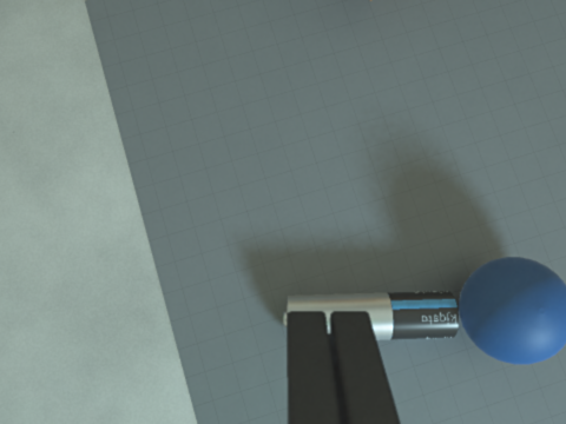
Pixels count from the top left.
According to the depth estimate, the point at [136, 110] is 22.3 cm from the camera.
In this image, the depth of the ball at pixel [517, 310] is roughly 17.2 cm.
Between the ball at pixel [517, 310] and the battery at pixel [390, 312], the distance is 4.4 cm.
